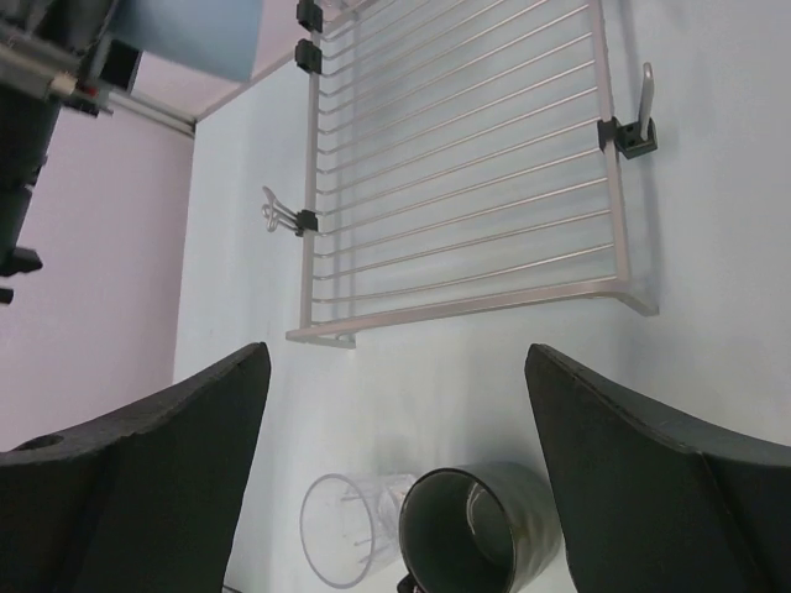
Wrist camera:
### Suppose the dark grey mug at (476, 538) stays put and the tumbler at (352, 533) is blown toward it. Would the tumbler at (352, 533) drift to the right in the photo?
Yes.

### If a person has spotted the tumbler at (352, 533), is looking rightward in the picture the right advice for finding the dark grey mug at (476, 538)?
Yes.

